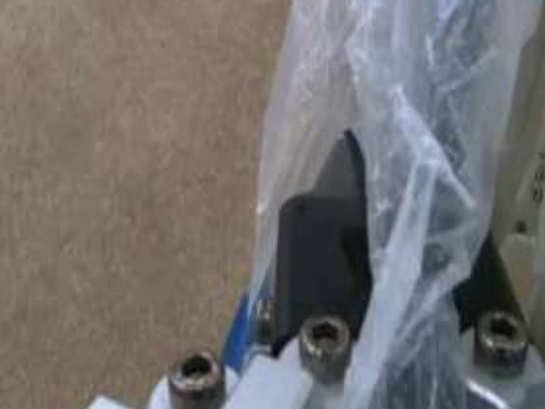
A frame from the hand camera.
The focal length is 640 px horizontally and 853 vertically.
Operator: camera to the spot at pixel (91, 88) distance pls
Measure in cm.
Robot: 49.5 cm
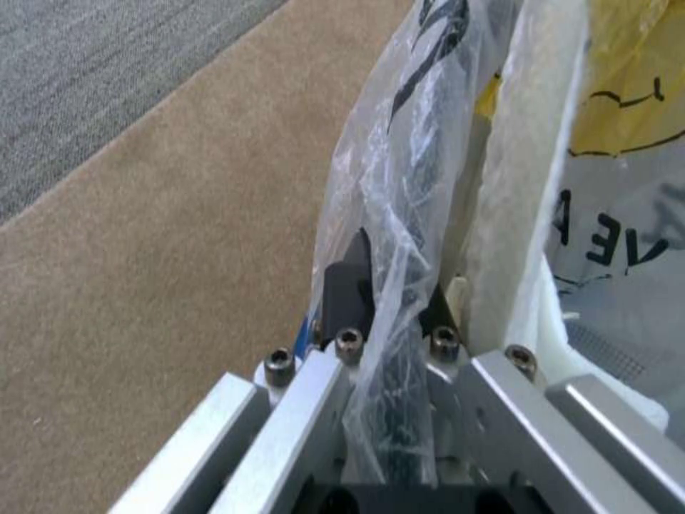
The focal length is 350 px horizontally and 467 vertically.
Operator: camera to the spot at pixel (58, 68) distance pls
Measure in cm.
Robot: 46.5 cm
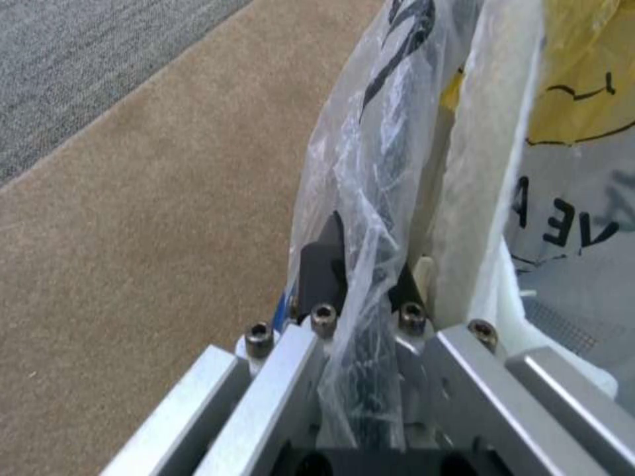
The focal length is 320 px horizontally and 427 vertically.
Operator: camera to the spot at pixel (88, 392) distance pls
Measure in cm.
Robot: 30.6 cm
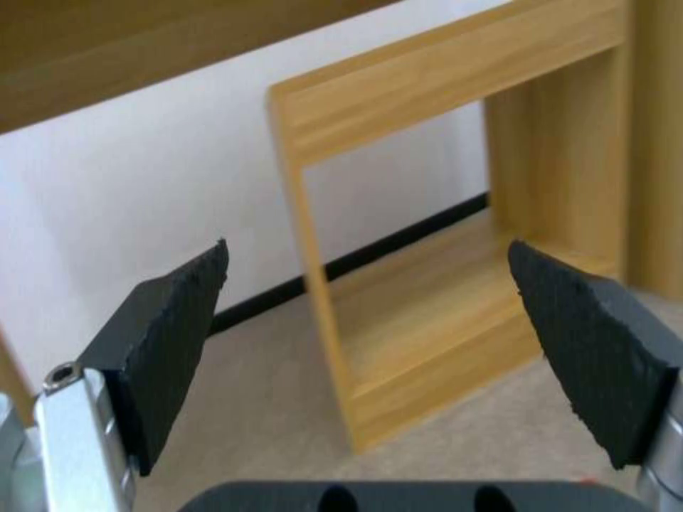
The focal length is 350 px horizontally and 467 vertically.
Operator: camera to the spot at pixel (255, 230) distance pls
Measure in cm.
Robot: 105.3 cm
